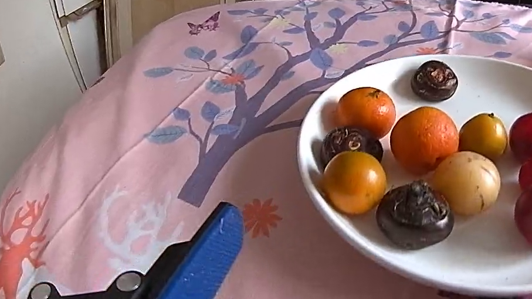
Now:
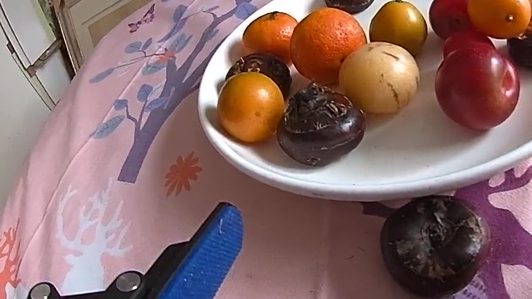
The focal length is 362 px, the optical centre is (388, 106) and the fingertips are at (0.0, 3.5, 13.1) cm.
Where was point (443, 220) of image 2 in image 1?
out of view
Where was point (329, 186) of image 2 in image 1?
[421, 272]
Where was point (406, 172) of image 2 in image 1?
[483, 272]
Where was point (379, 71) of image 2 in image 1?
[476, 183]
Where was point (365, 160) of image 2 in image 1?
[449, 253]
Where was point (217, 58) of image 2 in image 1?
[311, 115]
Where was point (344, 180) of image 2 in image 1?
[434, 269]
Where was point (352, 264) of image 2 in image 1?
out of view
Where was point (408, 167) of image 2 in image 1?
[484, 268]
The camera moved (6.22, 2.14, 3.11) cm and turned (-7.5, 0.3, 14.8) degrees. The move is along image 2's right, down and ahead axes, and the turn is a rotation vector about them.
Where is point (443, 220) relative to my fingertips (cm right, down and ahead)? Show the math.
Match in image 1: out of view, so can't triangulate
Depth ≈ 13.1 cm
Right of the camera ≈ 2.1 cm
Down from the camera ≈ 4.3 cm
Offset = (right, down, depth) − fingertips = (2.1, 4.3, 13.1) − (0.0, 3.5, 13.1) = (2.1, 0.8, 0.0) cm
Would closing now pinch that exact spot? maybe
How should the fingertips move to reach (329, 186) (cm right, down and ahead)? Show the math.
Match in image 1: (421, 272)
Lens distortion: too large to triangulate
Depth ≈ 13.0 cm
Right of the camera ≈ -2.2 cm
Down from the camera ≈ 3.0 cm
Offset = (right, down, depth) − fingertips = (-2.2, 3.0, 13.0) − (0.0, 3.5, 13.1) = (-2.2, -0.5, -0.1) cm
Would closing now pinch that exact spot? maybe
